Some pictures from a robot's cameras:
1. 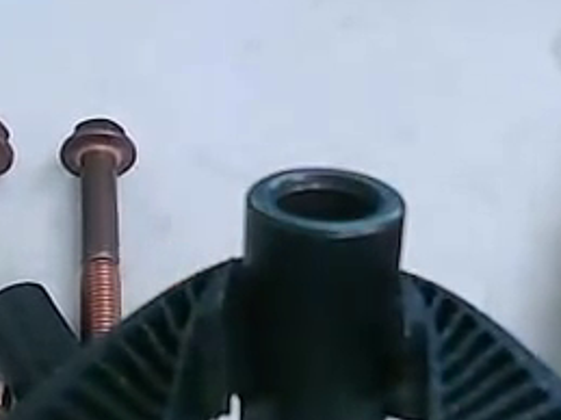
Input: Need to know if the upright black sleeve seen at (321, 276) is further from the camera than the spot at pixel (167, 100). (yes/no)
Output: No
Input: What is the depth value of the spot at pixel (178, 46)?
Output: That's 12.6 in.
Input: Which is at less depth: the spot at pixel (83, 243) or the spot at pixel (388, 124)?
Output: The spot at pixel (83, 243) sits closer.
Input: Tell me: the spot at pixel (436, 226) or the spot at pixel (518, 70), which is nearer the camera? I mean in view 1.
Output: The spot at pixel (436, 226) is the nearer one.
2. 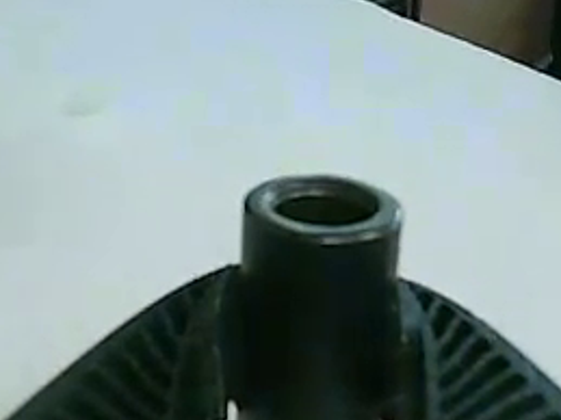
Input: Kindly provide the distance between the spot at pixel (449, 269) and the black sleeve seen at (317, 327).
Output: It's about 9.4 in.
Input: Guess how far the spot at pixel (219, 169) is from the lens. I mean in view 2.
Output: Around 15.3 in.
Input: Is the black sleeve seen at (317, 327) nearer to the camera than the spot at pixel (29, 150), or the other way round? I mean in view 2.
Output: Should be the black sleeve seen at (317, 327).
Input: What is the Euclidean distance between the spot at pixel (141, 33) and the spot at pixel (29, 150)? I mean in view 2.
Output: I'd say 4.5 in.
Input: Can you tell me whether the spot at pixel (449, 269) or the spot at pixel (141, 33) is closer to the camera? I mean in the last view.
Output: Should be the spot at pixel (449, 269).
